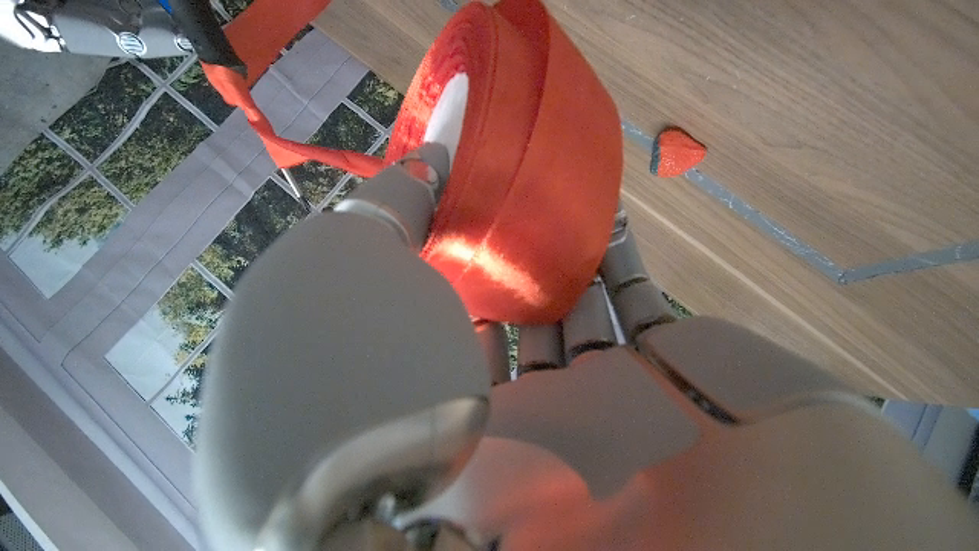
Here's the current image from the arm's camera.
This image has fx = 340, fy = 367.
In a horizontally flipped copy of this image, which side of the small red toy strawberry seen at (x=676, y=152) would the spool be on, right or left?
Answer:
Right
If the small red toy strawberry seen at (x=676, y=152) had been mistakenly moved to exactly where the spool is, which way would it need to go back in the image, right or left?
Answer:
Right
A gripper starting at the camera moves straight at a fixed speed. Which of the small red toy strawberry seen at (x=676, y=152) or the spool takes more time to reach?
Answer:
The small red toy strawberry
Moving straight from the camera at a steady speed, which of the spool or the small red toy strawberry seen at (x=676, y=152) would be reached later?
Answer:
The small red toy strawberry
